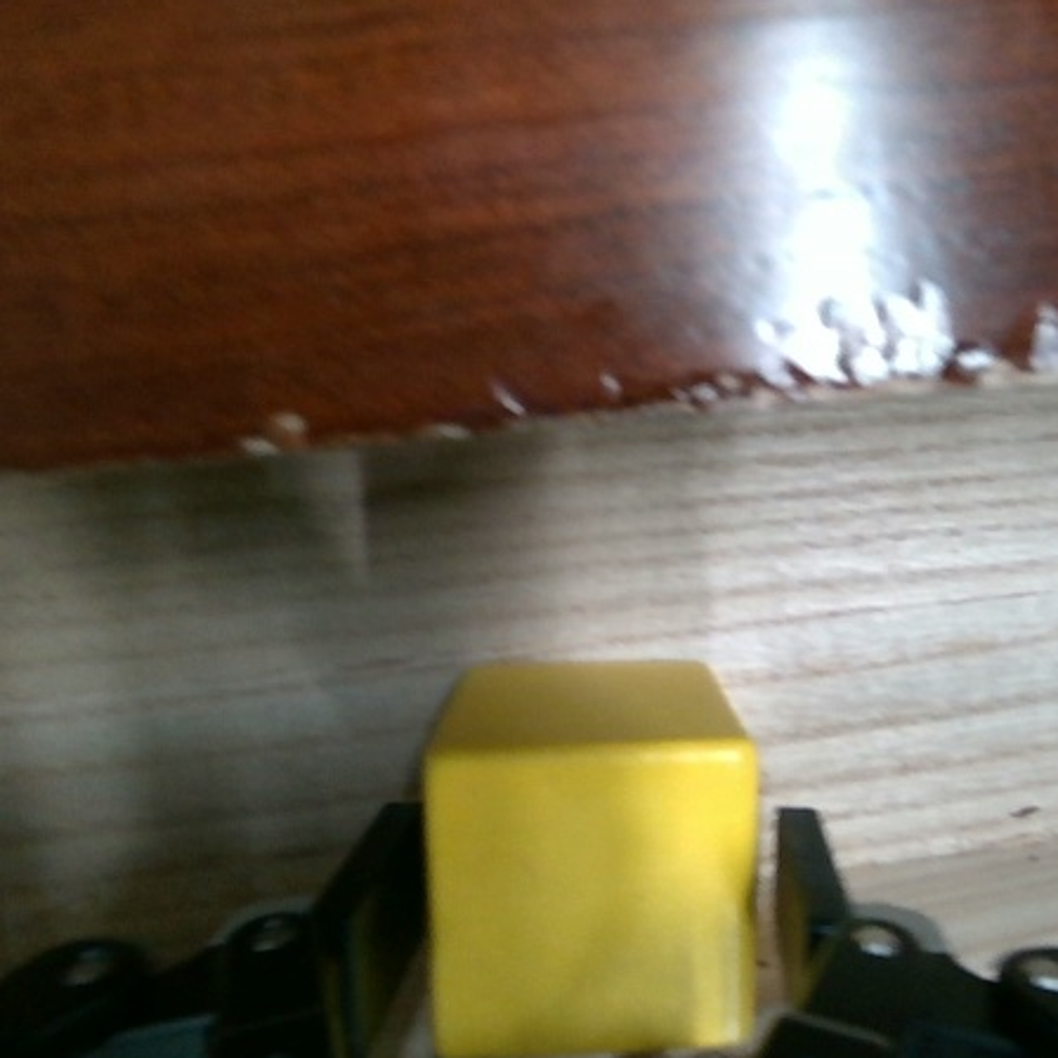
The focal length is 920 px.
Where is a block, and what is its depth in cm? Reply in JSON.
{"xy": [586, 860], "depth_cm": 13.4}
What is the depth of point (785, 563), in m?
0.182
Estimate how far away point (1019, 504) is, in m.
0.186
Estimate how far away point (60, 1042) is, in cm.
9.5
